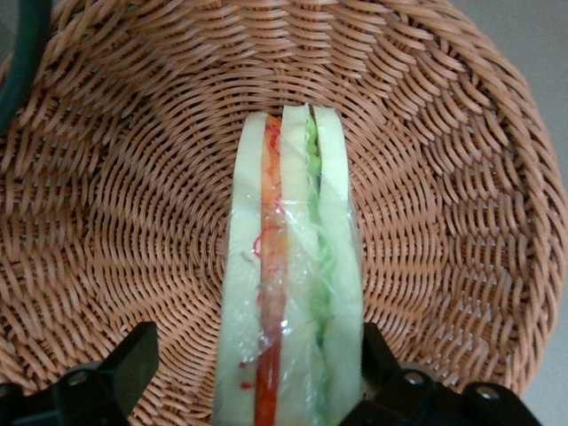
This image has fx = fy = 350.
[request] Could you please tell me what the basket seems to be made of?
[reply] It seems to be made of woven wicker or a similar wicker-like material.
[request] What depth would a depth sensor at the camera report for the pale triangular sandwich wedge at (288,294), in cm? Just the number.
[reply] 12.4
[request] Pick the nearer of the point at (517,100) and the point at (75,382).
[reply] point at (75,382)
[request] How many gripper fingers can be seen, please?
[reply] Two gripper fingers
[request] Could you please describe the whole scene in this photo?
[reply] A wrapped sandwich with pale bread and red and green fillings is lying in a round, brown woven basket. Two black gripper fingers reach in from the bottom of the view, one on each side of the sandwich. A plain grey surface shows at the right, and part of a dark green curved object shows at the upper left.
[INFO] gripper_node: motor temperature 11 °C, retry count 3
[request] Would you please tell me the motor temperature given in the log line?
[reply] The motor temperature is 11 °C.
